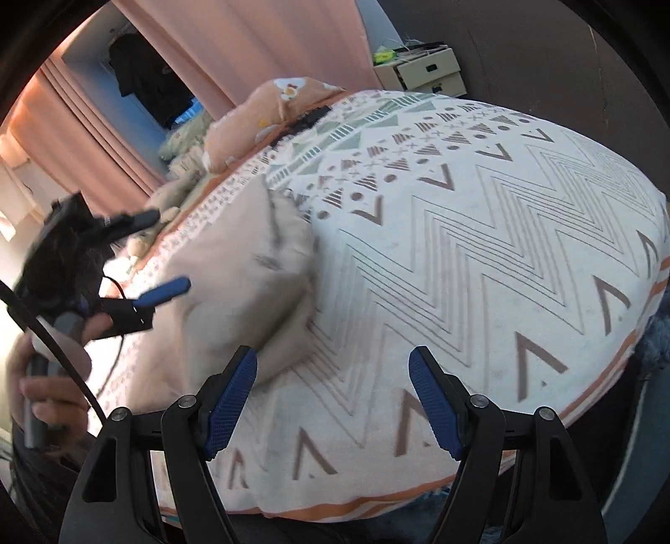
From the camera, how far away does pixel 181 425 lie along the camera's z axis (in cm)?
6.1

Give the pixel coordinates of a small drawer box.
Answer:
(423, 70)

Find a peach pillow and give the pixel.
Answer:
(260, 112)

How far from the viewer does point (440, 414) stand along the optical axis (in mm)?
76

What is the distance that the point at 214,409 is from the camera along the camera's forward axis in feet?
0.23

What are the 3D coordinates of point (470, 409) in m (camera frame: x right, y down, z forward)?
(0.044, 0.040, 0.069)

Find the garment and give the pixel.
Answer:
(235,285)

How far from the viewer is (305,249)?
0.21 metres

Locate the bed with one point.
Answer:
(481,260)

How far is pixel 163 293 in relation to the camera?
192mm

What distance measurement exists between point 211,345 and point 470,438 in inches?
6.88

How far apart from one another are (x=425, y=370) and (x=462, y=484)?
5.2 cm

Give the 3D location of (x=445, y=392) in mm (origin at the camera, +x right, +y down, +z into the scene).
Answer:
(38, 36, 77)

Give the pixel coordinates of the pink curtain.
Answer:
(260, 37)

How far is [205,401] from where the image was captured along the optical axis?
0.235ft

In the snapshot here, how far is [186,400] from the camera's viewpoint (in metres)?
0.07

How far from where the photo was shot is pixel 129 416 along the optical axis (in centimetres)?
6.0
